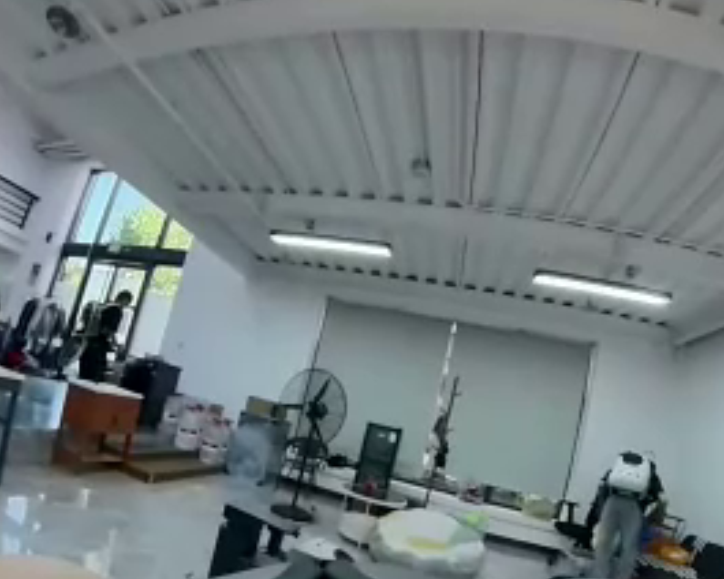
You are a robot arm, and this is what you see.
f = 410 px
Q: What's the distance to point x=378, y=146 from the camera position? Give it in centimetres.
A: 287.9
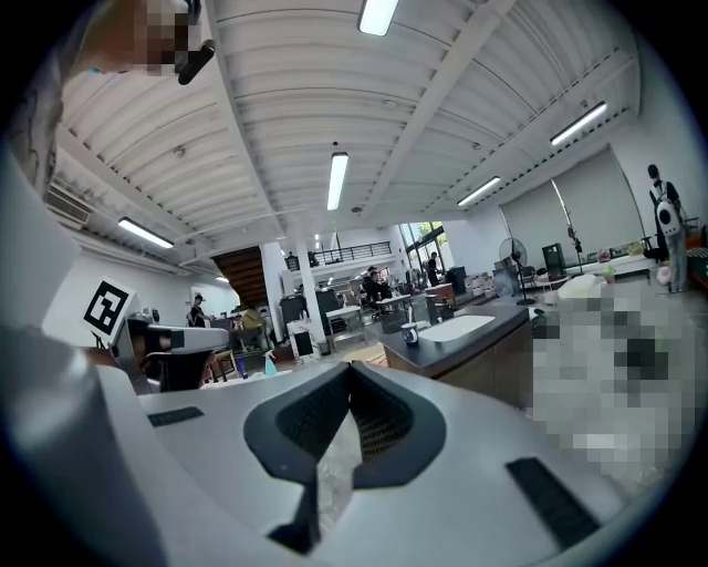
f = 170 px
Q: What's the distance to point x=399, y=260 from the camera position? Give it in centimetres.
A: 513.0
